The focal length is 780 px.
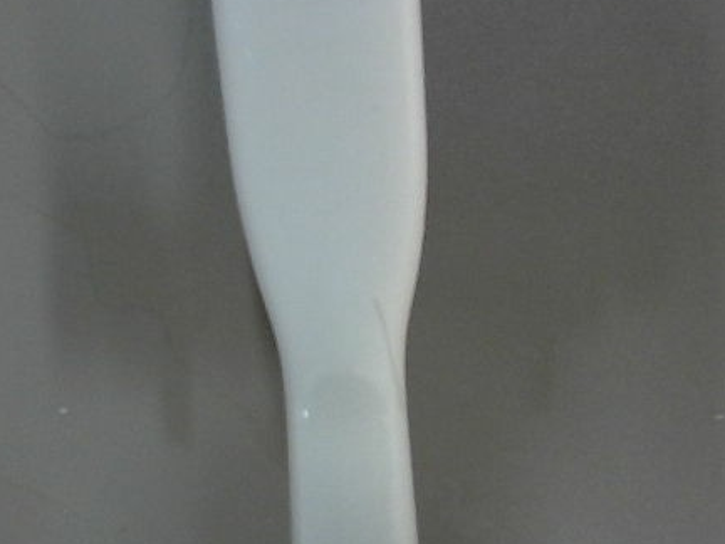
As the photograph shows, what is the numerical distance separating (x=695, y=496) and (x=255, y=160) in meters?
0.148

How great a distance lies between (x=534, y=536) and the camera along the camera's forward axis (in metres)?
0.217

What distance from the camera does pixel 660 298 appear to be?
0.205 m

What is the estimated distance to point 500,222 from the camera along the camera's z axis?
7.94 inches

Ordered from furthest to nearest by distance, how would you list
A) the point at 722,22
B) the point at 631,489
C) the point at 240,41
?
the point at 631,489
the point at 722,22
the point at 240,41

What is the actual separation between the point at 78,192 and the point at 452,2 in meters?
0.108

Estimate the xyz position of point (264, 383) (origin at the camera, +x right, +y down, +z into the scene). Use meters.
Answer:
(-0.026, 0.030, 0.208)

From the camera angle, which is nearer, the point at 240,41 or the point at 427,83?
the point at 240,41

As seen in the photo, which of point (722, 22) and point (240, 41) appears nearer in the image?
point (240, 41)

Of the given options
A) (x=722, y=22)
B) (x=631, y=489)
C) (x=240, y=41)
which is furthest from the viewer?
(x=631, y=489)

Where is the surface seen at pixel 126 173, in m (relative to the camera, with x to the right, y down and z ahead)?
(-0.061, -0.026, 0.198)

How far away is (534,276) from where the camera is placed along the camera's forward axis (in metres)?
0.204

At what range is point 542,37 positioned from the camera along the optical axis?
19.3 cm

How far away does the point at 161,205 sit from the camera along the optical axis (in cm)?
19.9

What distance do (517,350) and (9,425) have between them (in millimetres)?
139

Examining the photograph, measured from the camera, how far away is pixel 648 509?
215 millimetres

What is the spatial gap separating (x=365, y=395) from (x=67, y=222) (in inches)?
3.60

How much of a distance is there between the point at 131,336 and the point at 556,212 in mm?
116

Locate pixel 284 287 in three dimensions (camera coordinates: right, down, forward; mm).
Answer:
(-17, 3, 168)

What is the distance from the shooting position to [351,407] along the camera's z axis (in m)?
0.175

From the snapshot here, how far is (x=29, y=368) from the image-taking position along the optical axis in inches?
8.14

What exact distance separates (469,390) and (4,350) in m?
0.125
